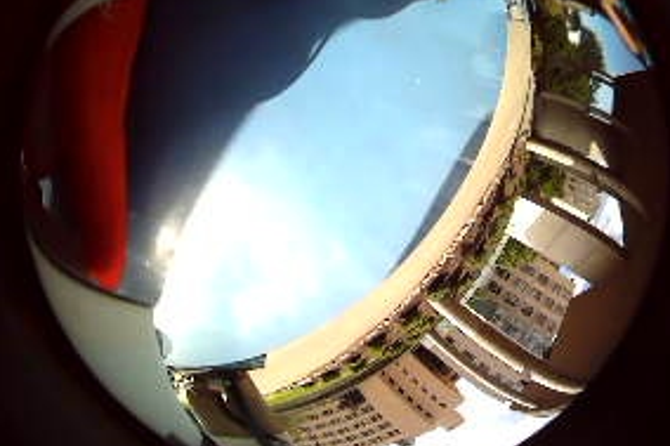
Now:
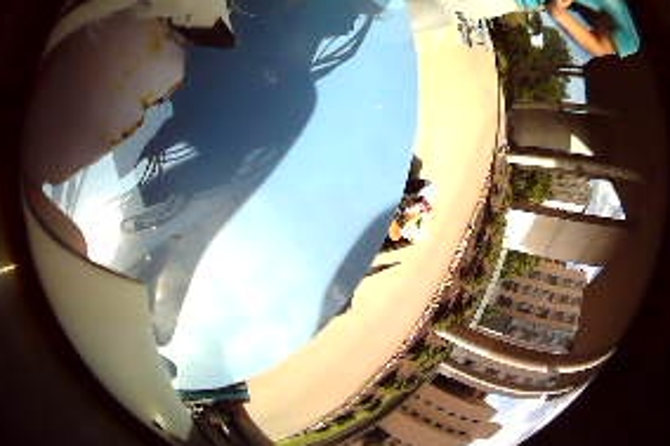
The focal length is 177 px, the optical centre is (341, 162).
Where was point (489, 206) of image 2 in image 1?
[502, 188]
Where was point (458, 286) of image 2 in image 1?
[459, 260]
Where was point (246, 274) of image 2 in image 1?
[365, 128]
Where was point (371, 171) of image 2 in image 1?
[487, 55]
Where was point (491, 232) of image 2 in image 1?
[499, 214]
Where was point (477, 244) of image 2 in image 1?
[484, 222]
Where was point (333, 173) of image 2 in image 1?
[469, 30]
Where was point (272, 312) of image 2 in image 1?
[367, 230]
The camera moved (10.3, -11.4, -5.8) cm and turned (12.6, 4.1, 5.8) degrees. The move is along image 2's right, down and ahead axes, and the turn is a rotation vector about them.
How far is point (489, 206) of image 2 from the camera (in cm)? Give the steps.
In image 1: (502, 188)
Lens distortion: too large to triangulate
Depth by eye ~ 442.1 cm
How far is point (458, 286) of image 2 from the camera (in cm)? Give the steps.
In image 1: (459, 260)
Lens distortion: too large to triangulate
Depth by eye ~ 351.4 cm
